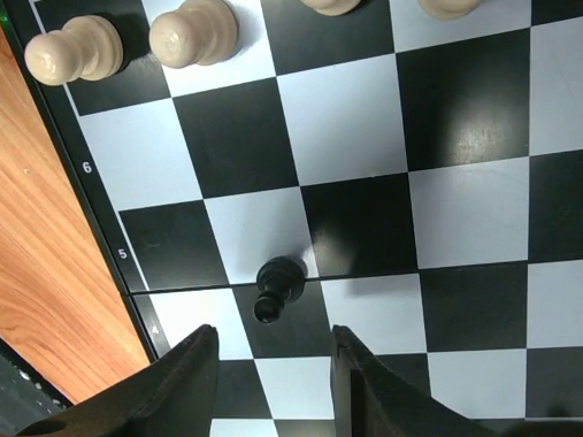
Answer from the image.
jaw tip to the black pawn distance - 2.1 cm
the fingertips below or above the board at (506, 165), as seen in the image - below
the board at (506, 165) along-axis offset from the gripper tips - 2.6 cm
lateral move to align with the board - right: 6.3 cm
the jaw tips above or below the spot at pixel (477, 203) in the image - below
